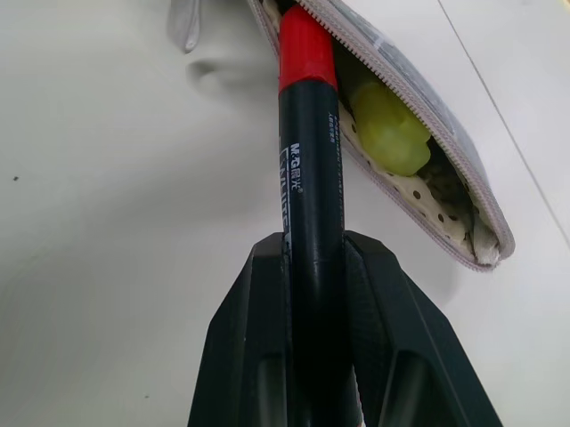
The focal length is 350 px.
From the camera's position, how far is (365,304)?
0.07 metres

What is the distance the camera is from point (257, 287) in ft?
0.22

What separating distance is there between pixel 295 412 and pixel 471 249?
0.335 ft

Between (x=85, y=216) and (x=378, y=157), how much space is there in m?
0.11

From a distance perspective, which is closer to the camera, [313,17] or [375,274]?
[375,274]

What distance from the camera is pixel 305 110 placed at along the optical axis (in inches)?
3.73

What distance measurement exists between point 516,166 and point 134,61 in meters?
0.25

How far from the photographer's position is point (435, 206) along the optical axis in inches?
5.27

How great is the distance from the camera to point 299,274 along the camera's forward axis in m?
0.08

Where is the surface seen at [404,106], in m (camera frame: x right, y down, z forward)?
(0.041, -0.035, 0.115)

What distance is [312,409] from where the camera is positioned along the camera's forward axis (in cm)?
7.3

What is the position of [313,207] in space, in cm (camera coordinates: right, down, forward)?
(0.8, -0.1, 8.7)

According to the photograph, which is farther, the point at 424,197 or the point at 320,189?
the point at 424,197

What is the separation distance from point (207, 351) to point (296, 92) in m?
0.07

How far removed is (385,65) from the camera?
0.10 m

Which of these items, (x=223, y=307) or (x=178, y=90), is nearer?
(x=223, y=307)

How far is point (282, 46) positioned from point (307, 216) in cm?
5.5

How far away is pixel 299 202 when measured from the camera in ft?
0.29

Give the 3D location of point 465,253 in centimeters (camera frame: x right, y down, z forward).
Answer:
(7.3, 1.6, 13.8)

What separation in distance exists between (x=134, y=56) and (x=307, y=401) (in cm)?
15.6

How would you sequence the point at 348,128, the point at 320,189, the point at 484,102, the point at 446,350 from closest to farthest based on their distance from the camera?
the point at 446,350 → the point at 320,189 → the point at 348,128 → the point at 484,102

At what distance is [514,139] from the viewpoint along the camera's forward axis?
254 mm

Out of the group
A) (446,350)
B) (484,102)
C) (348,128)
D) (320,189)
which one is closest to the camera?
(446,350)
